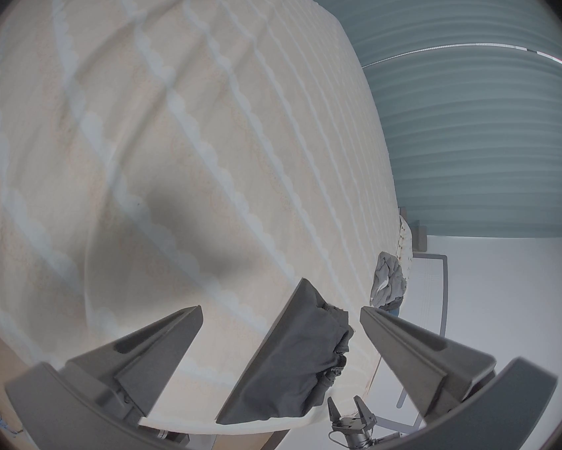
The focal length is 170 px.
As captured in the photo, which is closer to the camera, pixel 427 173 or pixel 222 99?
pixel 222 99

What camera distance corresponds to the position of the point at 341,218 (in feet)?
1.149

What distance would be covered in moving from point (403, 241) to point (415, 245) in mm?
500

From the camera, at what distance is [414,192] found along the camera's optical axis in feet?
4.477

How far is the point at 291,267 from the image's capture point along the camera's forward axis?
0.754 ft

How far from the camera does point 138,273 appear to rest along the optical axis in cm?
9.9

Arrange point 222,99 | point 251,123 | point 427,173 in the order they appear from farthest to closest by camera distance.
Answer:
point 427,173 → point 251,123 → point 222,99

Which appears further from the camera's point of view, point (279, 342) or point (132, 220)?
point (279, 342)

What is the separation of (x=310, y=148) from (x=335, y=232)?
0.165m

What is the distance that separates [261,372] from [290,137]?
0.315 meters

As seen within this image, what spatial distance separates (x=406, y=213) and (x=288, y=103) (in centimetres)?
187.4

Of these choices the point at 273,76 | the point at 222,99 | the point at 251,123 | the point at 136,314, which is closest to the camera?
the point at 136,314

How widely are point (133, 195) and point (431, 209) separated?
2.027 metres

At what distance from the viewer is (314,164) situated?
0.275m

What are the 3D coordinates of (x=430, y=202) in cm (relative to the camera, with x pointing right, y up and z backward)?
(142.7, 21.7, -132.6)

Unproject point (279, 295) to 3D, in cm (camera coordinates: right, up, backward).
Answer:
(-0.2, -9.1, -21.3)

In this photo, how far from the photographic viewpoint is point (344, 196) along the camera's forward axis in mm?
363

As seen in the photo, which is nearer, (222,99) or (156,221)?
(156,221)

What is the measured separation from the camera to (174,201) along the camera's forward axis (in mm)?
123

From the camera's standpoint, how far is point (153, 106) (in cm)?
10.1

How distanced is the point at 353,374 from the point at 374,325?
30.41 inches

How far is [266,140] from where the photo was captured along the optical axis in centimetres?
19.7

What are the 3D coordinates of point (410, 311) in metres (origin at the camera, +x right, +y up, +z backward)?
(1.036, -0.687, -1.084)
